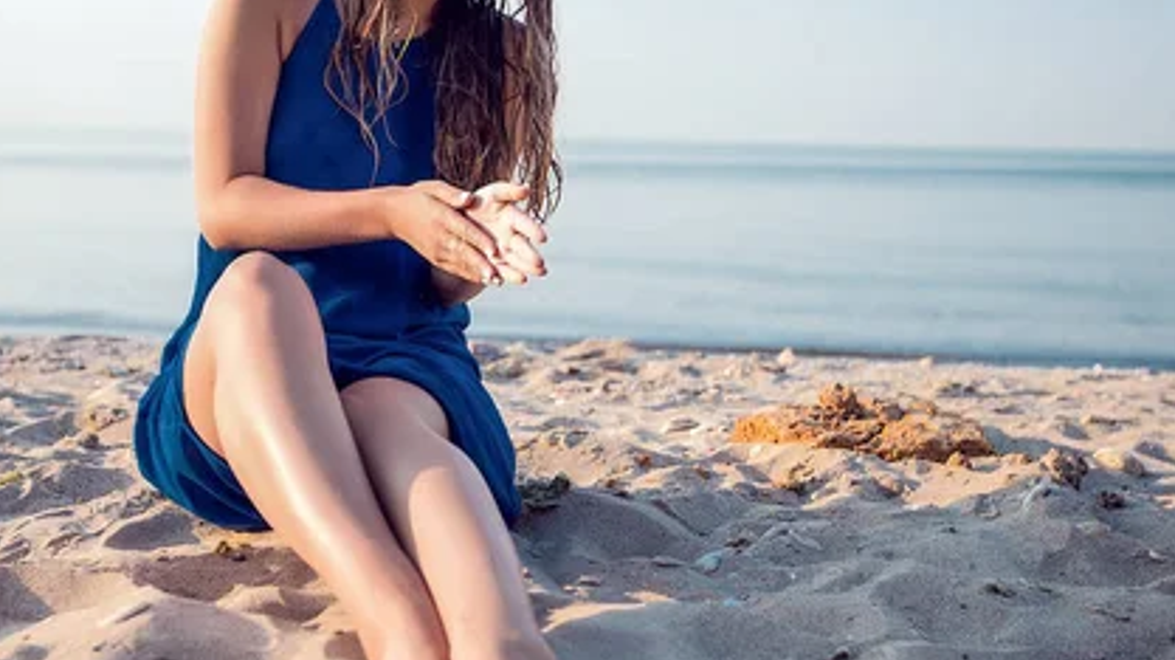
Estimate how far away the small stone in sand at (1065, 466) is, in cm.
352.9
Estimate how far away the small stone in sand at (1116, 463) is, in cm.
383.4
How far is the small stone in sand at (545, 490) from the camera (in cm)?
331.0
